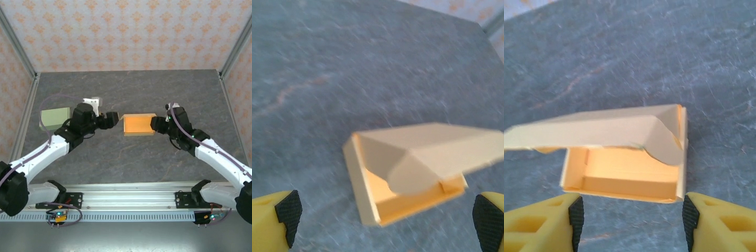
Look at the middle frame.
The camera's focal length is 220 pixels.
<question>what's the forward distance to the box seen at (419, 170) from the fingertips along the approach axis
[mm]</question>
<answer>62 millimetres.</answer>
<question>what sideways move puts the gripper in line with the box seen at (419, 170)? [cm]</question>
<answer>Right: 2.5 centimetres.</answer>
